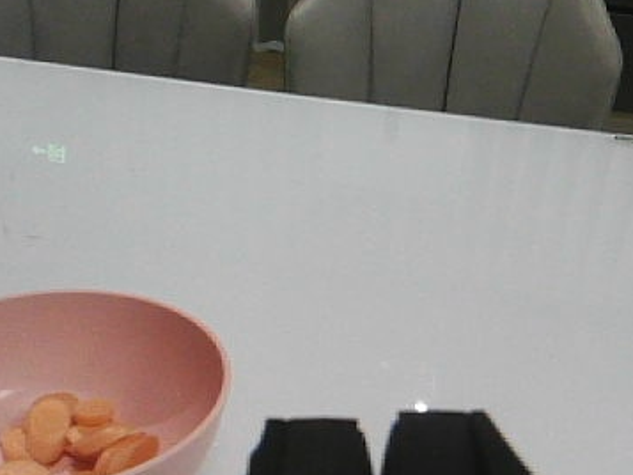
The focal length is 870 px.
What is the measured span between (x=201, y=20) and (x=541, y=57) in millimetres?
501

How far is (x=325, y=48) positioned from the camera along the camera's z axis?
1242 millimetres

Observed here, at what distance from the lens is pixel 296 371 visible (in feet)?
1.501

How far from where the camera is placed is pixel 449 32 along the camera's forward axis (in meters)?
1.300

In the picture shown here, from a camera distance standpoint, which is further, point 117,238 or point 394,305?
point 117,238

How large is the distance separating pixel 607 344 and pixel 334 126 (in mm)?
398

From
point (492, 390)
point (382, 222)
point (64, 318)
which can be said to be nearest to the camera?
point (64, 318)

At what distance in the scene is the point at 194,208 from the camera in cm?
63.7

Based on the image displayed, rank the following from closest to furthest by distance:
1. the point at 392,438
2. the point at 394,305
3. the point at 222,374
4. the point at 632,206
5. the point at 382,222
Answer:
the point at 392,438 → the point at 222,374 → the point at 394,305 → the point at 382,222 → the point at 632,206

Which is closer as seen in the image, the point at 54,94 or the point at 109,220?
the point at 109,220

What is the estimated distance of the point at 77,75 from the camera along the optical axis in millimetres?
914

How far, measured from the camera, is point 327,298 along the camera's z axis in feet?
1.740

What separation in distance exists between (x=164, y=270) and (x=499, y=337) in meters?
0.209

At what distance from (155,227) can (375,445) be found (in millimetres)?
261

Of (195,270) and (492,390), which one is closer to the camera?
(492,390)

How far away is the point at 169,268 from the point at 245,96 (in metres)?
0.385

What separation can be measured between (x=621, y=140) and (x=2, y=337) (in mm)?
669

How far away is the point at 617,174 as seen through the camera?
778 mm

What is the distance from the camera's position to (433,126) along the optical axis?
85.9 centimetres

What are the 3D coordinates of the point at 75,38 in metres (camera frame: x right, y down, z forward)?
(-0.378, -0.314, 1.401)

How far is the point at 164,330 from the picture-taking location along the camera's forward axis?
15.36 inches

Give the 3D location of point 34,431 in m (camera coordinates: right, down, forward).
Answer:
(-0.115, 0.080, 0.366)

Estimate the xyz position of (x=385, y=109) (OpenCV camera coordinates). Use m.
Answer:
(0.072, -0.133, 0.902)
